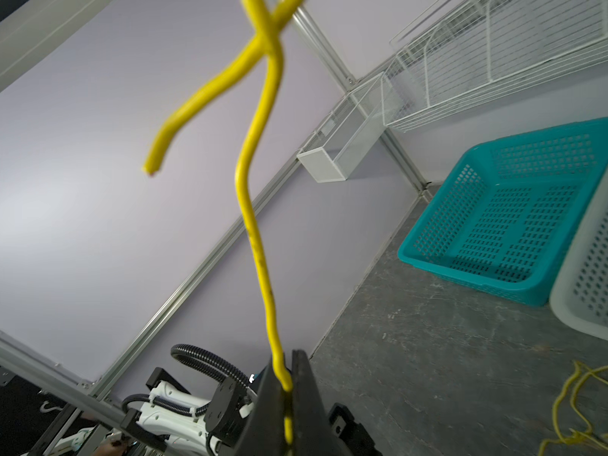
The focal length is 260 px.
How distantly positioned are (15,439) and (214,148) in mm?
806

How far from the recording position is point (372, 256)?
87.2cm

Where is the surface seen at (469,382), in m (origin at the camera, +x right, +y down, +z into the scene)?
(0.273, 0.239, 0.453)

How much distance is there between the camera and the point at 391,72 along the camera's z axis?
657mm

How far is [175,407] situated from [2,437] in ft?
1.702

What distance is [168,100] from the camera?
60.0cm

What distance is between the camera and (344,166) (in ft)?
2.059

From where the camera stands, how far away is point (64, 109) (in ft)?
1.699

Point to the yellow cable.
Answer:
(260, 268)

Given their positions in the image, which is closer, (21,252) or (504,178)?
(21,252)

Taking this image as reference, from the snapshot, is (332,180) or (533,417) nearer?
(533,417)

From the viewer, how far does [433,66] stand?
600 mm

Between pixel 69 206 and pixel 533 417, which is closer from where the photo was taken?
pixel 533 417

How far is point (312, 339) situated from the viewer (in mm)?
798

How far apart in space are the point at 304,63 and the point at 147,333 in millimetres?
799

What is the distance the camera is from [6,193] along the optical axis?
48.9 cm

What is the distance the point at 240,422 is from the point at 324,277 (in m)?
0.745

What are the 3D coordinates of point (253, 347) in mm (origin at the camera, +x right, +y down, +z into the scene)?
(-144, 315, 722)
